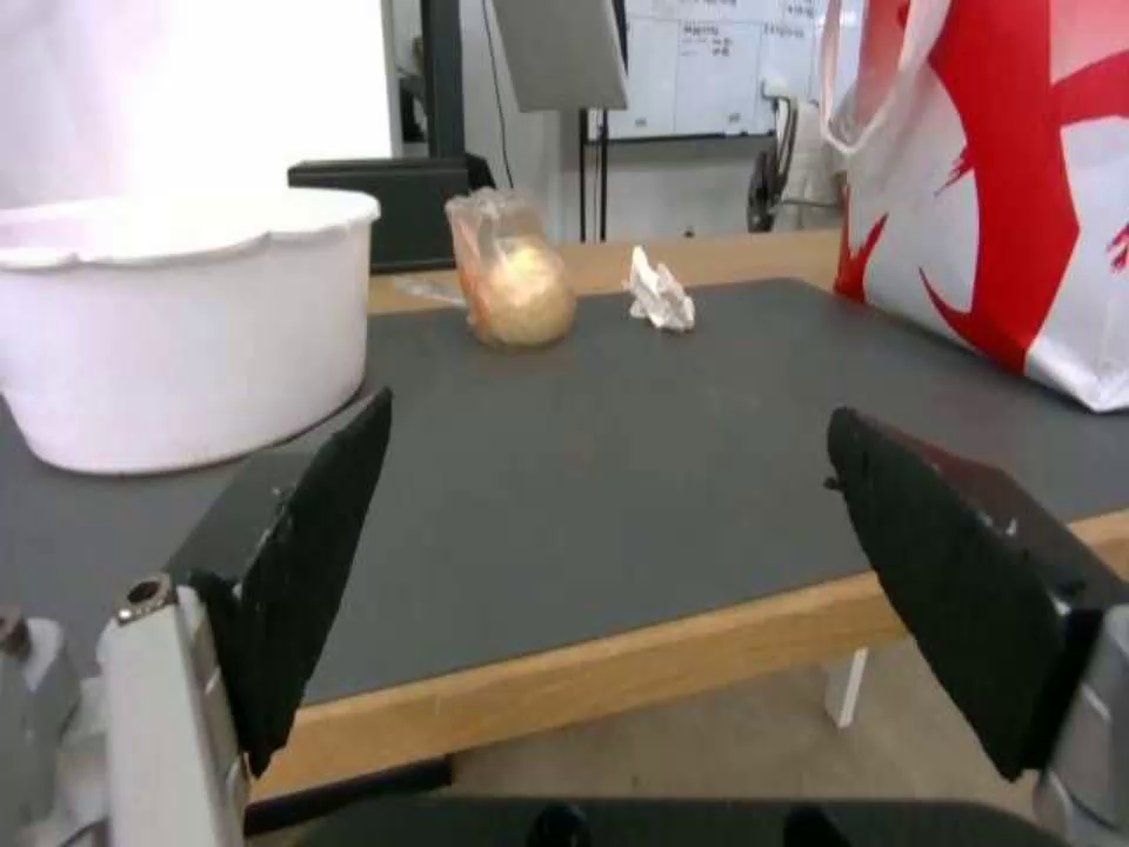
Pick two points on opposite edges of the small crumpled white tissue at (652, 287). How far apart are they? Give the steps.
True size ~ 5.4 cm
Edges: (627, 284), (687, 293)
Size in the image = sqrt((687 - 627)**2 + (293 - 284)**2) = 61 px
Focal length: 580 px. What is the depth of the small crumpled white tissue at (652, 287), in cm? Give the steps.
Depth = focal length * true size / size in the image = 580 * 5.4 / 61 = 51.3 cm
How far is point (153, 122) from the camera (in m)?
0.711
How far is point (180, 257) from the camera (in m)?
0.257
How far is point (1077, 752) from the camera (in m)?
0.071
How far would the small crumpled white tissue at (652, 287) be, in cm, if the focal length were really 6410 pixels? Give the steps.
Depth = focal length * true size / size in the image = 6410 * 5.4 / 61 = 567.4 cm
